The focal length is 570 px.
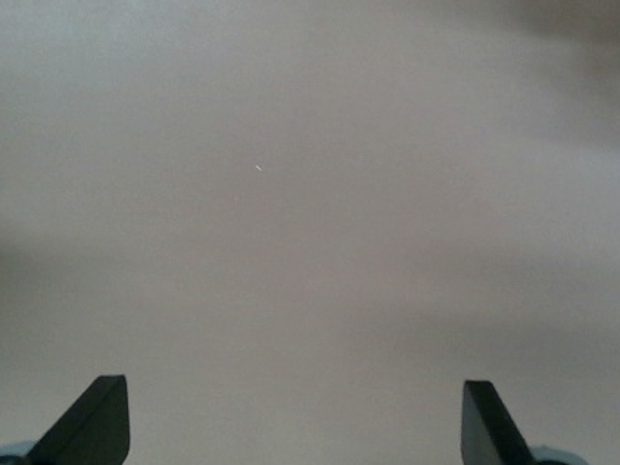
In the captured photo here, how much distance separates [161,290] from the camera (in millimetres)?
598

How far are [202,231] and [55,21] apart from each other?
0.246 m

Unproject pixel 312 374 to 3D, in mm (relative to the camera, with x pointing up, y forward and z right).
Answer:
(-149, 615, 4)

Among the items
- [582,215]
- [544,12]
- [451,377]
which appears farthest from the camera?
[451,377]

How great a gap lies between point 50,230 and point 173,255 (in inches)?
4.92

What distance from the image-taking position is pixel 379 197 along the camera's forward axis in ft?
1.872

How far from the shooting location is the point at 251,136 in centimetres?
56.0

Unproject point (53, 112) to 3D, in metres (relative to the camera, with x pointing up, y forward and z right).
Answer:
(0.118, 0.559, -0.250)

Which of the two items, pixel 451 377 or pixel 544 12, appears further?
pixel 451 377

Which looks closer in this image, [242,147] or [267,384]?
[242,147]

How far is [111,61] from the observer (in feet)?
1.792

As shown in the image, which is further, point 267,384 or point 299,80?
point 267,384

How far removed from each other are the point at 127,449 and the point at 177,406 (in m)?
0.487

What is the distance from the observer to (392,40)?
535mm

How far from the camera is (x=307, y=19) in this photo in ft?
1.747

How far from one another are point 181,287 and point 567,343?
40.9cm

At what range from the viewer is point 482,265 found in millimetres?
584

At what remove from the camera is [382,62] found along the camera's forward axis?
0.540 metres

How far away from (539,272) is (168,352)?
0.395m

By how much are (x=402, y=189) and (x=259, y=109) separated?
0.162 metres

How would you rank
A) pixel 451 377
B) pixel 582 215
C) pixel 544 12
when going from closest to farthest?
pixel 544 12 < pixel 582 215 < pixel 451 377

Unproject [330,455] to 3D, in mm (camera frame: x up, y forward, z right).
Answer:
(-241, 636, 23)

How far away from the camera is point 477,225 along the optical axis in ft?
1.885
